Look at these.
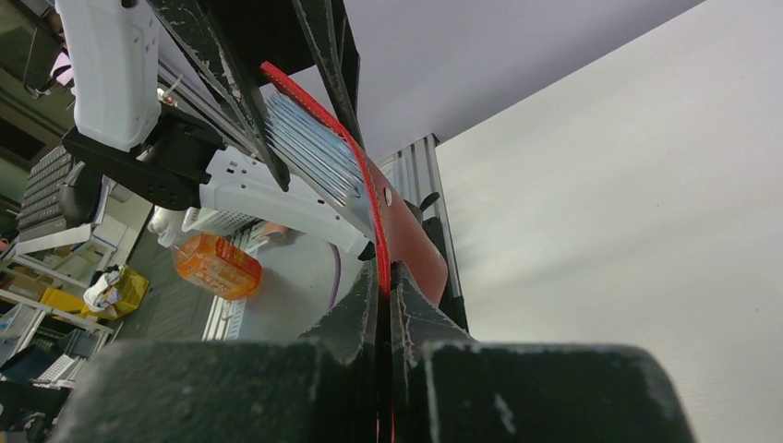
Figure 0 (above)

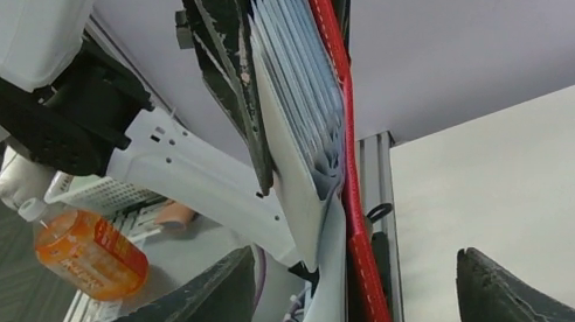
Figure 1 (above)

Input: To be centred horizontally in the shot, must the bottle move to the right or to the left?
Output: right
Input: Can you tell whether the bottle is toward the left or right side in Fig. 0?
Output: left
